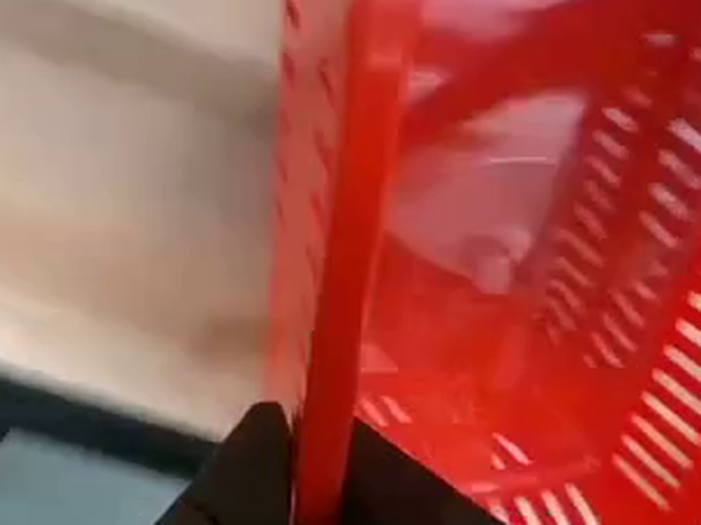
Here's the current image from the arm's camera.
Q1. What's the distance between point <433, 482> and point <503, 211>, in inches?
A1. Straight-line distance, point <433, 482> to point <503, 211>: 3in.

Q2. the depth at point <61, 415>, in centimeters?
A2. In this image, the depth of point <61, 415> is roughly 19cm.

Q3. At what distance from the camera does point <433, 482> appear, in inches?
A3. From the viewpoint of this photo, point <433, 482> is 3in away.

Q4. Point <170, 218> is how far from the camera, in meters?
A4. Relative to the camera, point <170, 218> sits at a depth of 0.16m.

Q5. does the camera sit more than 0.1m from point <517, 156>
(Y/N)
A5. Y

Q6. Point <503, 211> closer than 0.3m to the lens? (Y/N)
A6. Y

